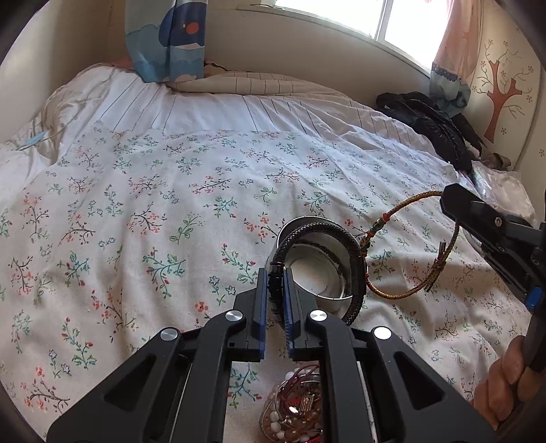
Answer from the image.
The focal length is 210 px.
**Tell me which of the point at column 233, row 154 and the point at column 334, row 347 sits nearer to the lens.**
The point at column 334, row 347, I think.

**What's the distance from my viewpoint to the point at column 164, row 206?**
Its depth is about 0.248 m.

**Point to a round metal tin, then give the depth in meters. (Use "NOT_FOUND" if it's out of view.)**
column 320, row 269, 0.234 m

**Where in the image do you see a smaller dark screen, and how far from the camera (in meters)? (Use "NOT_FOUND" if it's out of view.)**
NOT_FOUND

